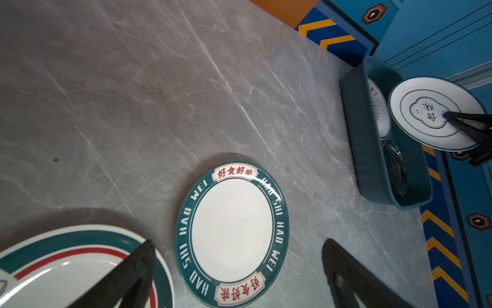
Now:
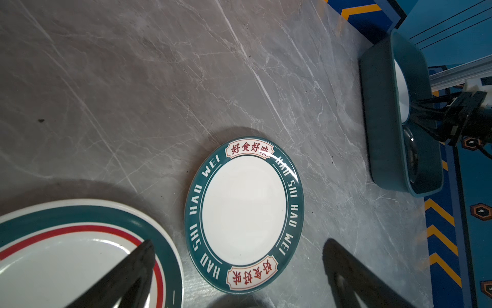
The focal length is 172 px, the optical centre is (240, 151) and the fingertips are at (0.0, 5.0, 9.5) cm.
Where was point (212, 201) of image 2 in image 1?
[201, 221]
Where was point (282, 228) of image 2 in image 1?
[269, 245]
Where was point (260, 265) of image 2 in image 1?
[248, 281]
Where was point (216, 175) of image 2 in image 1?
[204, 197]
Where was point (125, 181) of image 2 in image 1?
[123, 207]
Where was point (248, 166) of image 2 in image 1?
[234, 188]
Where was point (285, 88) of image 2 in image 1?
[268, 115]
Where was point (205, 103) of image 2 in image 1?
[194, 135]
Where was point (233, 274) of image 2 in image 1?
[221, 290]
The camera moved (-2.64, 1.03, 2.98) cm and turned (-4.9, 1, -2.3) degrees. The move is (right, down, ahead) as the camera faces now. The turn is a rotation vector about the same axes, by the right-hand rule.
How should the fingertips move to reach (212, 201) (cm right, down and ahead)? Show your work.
Match in image 1: (201, 221)
Lens distortion: small
Corrected for the turn = (201, 221) rotated by (4.9, -1, 2.3) degrees = (197, 203)
Parallax in x = 197 - 212 = -15 px
Pixels from centre = 197 - 240 = -43 px
Depth = (focal length × move right - pixels from centre × move ahead) / parallax = (172 × (-2.64) - (-43) × 2.98) / (-15) = (-454.08 - (-128.14)) / (-15) = -325.94 / (-15) = 21.7 cm
Right of the camera ≈ -3.6 cm
Down from the camera ≈ 5.9 cm
Offset = (right, down, depth) - fingertips = (-3.6, 5.9, 21.7) - (0.0, 5.0, 9.5) = (-3.6, 0.9, 12.2) cm
If I closed now, would that point be between the fingertips? no
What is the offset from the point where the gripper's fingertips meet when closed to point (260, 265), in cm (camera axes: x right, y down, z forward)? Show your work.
Match in image 1: (248, 281)
Lens distortion: small
Corrected for the turn = (248, 281) rotated by (4.9, -1, 2.3) degrees = (240, 259)
Parallax in x = 240 - 260 = -20 px
Pixels from centre = 240 - 240 = 0 px
Depth = (focal length × move right - pixels from centre × move ahead) / parallax = (172 × (-2.64) - 0 × 2.98) / (-20) = (-454.08 - 0) / (-20) = -454.08 / (-20) = 22.7 cm
Right of the camera ≈ 2.6 cm
Down from the camera ≈ 14.0 cm
Offset = (right, down, depth) - fingertips = (2.6, 14.0, 22.7) - (0.0, 5.0, 9.5) = (2.6, 9.0, 13.2) cm
If I closed now, would that point be between the fingertips? no
